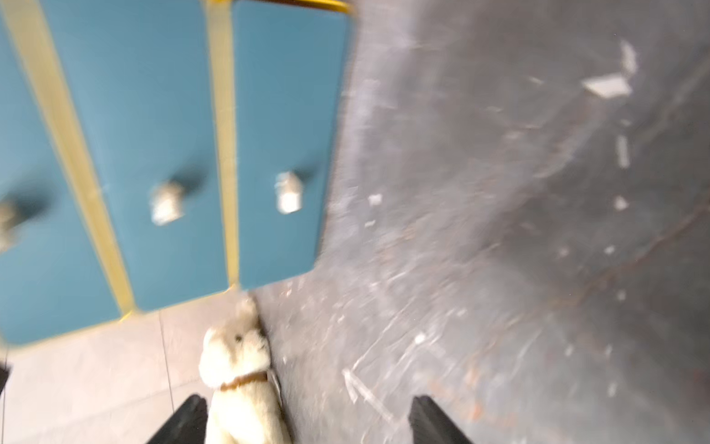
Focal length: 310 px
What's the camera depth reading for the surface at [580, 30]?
Looks like 9.8 cm.
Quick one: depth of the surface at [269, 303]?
I'd say 44.4 cm.
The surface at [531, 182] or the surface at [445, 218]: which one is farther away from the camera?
Looks like the surface at [445, 218].
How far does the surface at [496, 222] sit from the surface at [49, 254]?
Just about 22.1 cm.
